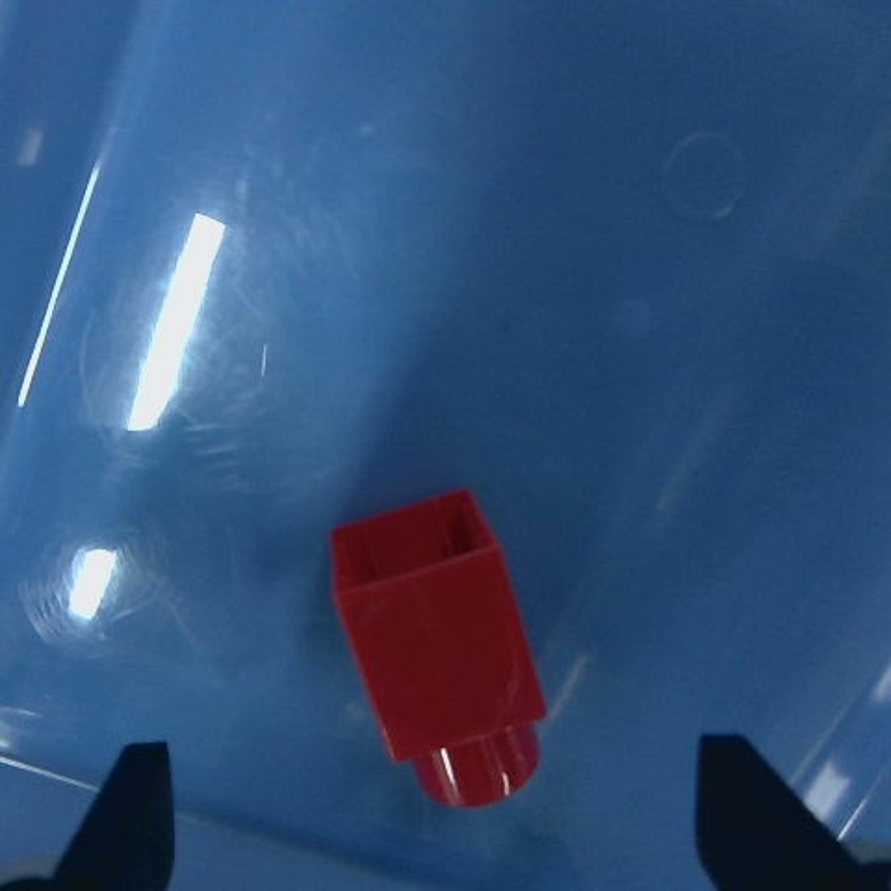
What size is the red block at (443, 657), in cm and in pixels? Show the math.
True size ≈ 5.9 cm
Endpoints: (398, 511), (488, 802)
Size in the image = sqrt((488 - 398)^2 + (802 - 511)^2) = 305 px
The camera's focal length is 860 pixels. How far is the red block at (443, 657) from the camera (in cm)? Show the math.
Depth = focal length * true size / size in the image = 860 * 5.9 / 305 = 16.6 cm
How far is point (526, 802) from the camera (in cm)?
20.5
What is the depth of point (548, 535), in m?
0.185
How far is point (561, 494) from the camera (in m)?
0.183
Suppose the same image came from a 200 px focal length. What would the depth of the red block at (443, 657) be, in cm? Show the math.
Depth = focal length * true size / size in the image = 200 * 5.9 / 305 = 3.9 cm
